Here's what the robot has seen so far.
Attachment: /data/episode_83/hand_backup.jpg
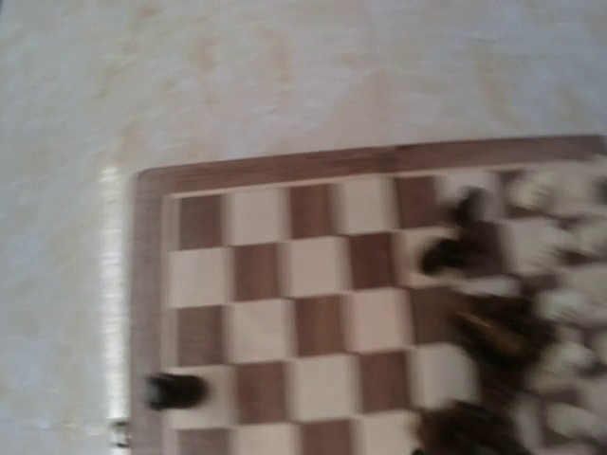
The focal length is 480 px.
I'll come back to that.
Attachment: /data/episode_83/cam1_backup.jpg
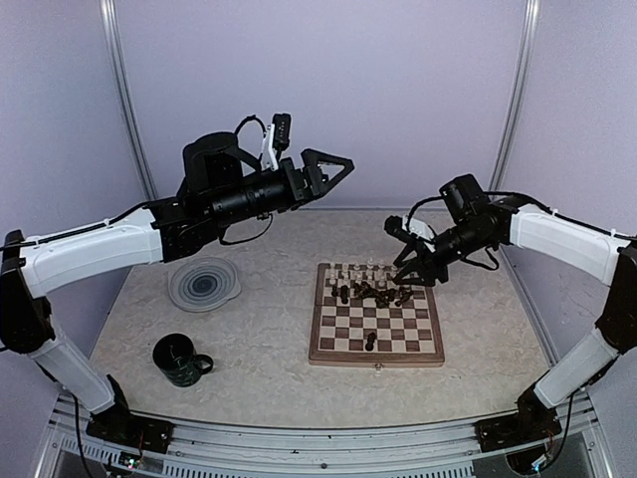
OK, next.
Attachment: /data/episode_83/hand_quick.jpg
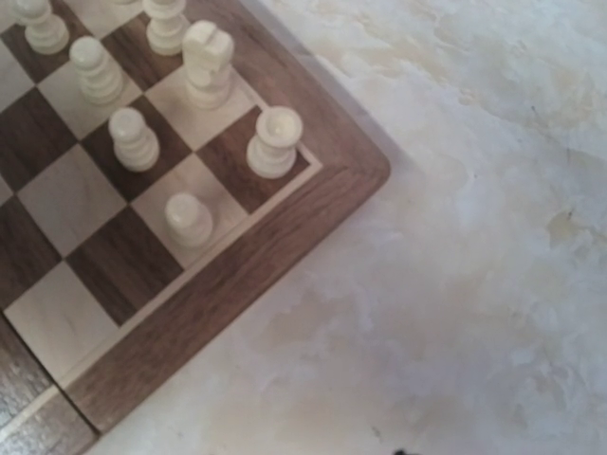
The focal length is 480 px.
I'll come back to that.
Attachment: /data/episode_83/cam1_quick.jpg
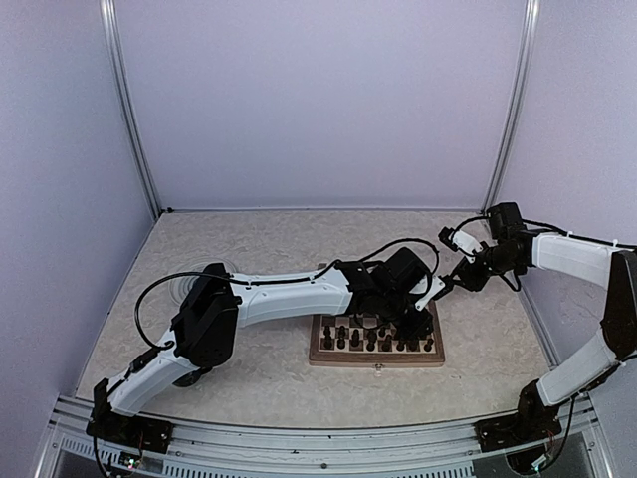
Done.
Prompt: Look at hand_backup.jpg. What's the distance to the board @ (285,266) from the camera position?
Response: 24.7 cm

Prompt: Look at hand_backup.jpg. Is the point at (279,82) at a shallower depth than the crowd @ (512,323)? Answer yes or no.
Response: no

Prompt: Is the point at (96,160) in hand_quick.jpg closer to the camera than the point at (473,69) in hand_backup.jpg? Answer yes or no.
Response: yes

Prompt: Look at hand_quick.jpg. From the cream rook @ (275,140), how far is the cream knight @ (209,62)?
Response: 3.3 cm

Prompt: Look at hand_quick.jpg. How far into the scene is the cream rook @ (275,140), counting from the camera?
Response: 14.4 cm

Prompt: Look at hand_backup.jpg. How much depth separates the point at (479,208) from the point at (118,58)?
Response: 7.8 cm

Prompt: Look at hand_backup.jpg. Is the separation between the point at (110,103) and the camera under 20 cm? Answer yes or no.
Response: no

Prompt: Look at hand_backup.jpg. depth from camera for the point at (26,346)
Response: 26.4 cm

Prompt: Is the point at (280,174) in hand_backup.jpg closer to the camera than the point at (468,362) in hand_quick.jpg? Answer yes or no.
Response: no

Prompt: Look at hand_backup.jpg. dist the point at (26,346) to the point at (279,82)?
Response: 23.2 cm

